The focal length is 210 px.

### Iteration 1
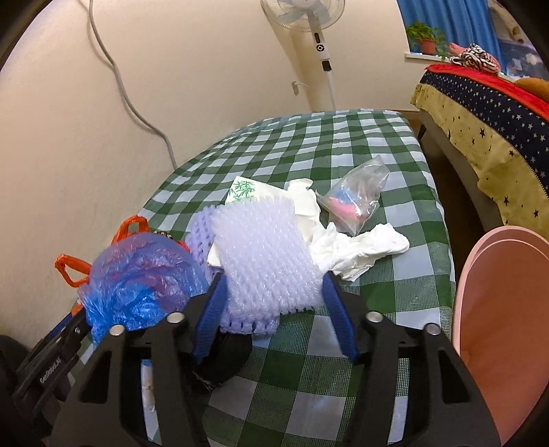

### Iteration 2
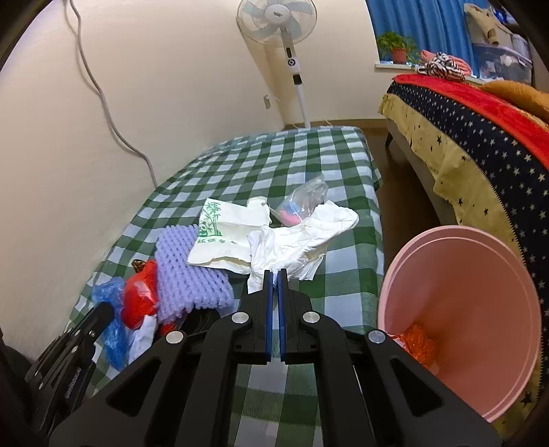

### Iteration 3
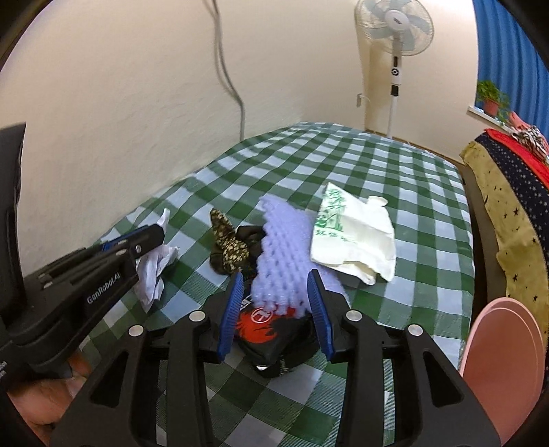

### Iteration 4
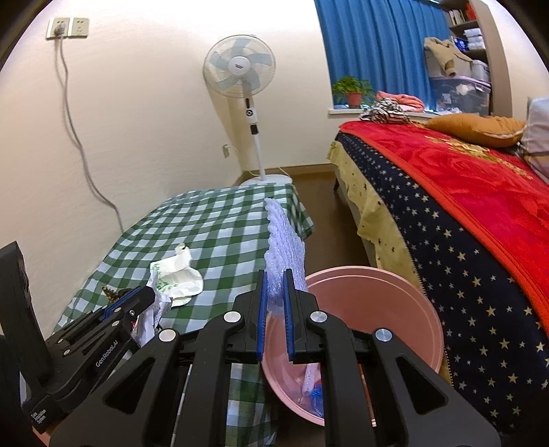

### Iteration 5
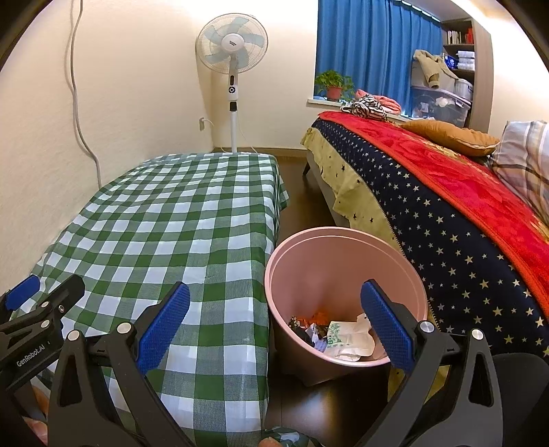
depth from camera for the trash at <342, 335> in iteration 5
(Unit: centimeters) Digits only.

36.0

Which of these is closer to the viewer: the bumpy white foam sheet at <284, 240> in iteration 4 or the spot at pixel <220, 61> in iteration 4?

bumpy white foam sheet at <284, 240> in iteration 4

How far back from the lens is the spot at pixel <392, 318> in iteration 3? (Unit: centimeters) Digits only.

15.2

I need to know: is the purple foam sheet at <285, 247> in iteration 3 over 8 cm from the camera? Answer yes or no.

Yes.

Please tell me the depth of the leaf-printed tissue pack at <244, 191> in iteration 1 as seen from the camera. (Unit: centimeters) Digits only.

20.1

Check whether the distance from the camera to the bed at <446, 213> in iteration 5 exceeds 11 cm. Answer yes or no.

Yes.

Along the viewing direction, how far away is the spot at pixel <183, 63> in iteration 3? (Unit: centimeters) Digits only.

24.6

